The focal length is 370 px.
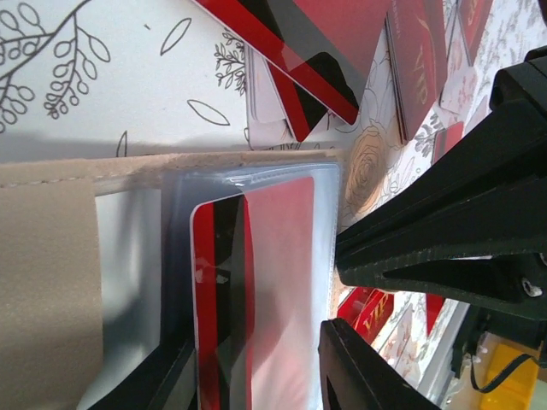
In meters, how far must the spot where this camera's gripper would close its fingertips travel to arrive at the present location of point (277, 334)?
0.016

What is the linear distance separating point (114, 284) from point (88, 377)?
0.79 inches

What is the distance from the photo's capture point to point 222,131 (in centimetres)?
9.2

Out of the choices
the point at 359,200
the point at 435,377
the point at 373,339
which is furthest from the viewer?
the point at 435,377

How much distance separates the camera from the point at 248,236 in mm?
91

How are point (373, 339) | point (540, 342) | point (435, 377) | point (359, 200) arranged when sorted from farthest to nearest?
point (540, 342) > point (435, 377) > point (373, 339) > point (359, 200)

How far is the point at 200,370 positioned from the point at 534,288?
116mm

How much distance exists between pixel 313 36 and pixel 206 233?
68mm

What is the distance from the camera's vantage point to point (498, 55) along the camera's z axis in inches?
11.99

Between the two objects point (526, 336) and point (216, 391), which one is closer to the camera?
point (216, 391)

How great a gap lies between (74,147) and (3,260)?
0.074 ft

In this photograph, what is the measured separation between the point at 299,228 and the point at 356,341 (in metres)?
0.042

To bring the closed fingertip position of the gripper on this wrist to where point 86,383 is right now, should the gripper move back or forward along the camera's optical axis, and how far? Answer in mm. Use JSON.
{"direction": "back", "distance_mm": 20}

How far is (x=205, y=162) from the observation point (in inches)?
3.54

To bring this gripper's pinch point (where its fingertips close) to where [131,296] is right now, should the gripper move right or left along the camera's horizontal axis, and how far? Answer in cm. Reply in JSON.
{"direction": "left", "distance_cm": 3.0}

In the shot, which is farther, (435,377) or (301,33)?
(435,377)

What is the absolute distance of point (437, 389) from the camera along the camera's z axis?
404 mm

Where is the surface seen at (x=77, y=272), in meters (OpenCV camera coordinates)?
(-0.038, 0.013, 0.070)

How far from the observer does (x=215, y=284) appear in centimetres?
8.4

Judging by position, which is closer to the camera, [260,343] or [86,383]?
[86,383]

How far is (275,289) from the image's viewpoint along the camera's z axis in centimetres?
10.5

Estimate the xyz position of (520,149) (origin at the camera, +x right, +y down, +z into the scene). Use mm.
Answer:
(76, -17, 116)

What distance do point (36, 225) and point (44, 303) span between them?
0.015m

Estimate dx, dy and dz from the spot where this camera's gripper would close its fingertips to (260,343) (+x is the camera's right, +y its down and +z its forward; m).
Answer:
(-0.002, 0.004, 0.007)

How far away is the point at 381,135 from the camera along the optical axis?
0.538 ft

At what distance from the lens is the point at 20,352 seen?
0.208 feet

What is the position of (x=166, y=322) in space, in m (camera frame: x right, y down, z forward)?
(-0.026, 0.029, 0.090)
